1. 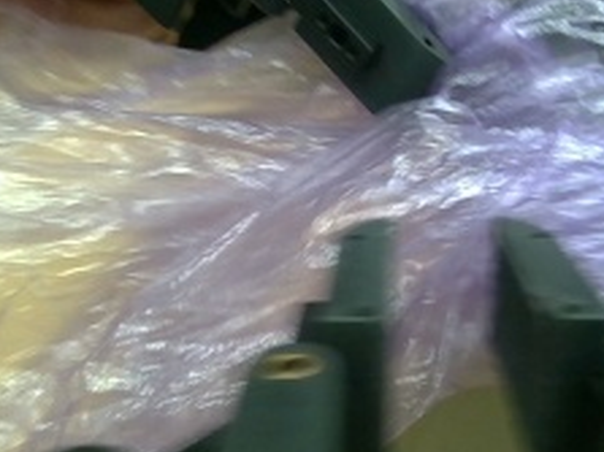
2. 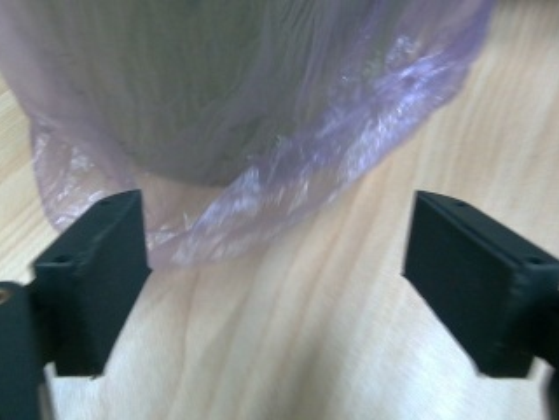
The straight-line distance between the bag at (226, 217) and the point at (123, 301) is 78 millimetres.
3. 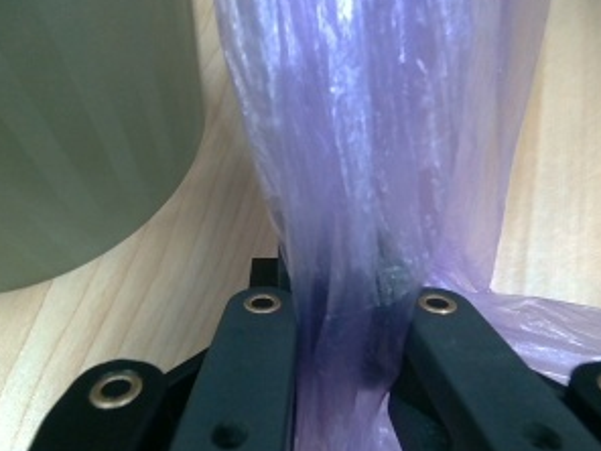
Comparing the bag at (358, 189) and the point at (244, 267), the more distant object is the point at (244, 267).
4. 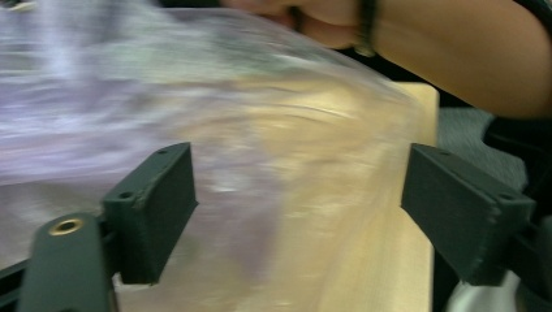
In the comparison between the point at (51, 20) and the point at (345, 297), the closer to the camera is the point at (51, 20).
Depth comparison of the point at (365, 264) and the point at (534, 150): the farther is the point at (534, 150).
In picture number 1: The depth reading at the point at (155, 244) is 126 millimetres.
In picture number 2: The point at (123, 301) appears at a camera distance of 82 millimetres.
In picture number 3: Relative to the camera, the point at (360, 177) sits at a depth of 91 millimetres.
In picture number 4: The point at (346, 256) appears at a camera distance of 266 millimetres.
